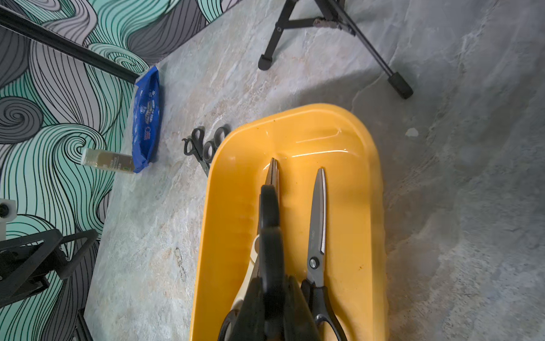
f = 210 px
In terms of distance to the camera, between the small bottle at (x=107, y=160) and the point at (x=176, y=198) the larger belongs to the small bottle at (x=107, y=160).
From the look of it, the point at (x=100, y=236) is 64.6cm from the camera.
The point at (x=268, y=83) appears at a camera distance of 27.8cm.
Seen from the camera, the point at (x=338, y=167) lies at a depth of 19.1cm.
From the lens, the point at (x=354, y=322) is about 16.3cm away.
The segment joining the point at (x=119, y=336) and the small bottle at (x=107, y=160) has a length of 36.6cm.
As the crow flies, the point at (x=334, y=335) to the point at (x=268, y=83) is 26.3cm.
